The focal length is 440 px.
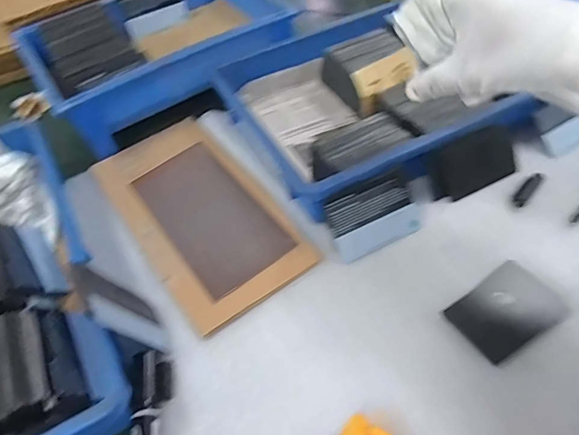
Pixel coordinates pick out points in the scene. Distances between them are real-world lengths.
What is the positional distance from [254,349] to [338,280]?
0.322 ft

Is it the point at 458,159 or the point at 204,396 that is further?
the point at 458,159

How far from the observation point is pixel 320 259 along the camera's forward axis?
1.356 ft

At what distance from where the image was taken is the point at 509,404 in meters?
0.311

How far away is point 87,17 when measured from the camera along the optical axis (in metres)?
0.594

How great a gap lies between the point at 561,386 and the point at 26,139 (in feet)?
1.810

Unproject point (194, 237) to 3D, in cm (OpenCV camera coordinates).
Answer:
(-9.2, 2.1, 43.4)

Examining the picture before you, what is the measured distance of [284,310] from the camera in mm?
381

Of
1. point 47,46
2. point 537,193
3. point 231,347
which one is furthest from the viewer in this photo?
point 47,46

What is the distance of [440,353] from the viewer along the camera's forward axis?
337 mm

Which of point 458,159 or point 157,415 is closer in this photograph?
point 157,415

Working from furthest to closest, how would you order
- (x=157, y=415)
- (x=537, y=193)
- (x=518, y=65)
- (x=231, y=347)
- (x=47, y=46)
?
1. (x=47, y=46)
2. (x=537, y=193)
3. (x=231, y=347)
4. (x=157, y=415)
5. (x=518, y=65)

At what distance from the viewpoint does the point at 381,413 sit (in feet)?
1.032

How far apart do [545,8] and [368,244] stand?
221 millimetres

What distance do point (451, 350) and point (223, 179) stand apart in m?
0.289

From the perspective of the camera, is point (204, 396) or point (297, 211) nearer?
point (204, 396)

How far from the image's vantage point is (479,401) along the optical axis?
0.313m

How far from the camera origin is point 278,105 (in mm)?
562

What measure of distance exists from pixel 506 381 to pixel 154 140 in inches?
17.28

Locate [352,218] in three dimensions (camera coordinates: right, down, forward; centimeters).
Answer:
(5.9, 0.2, 40.5)

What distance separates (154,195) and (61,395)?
0.758ft

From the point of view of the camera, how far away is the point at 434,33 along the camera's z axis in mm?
320

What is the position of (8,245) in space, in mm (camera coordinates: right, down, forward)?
(-248, 26, 398)
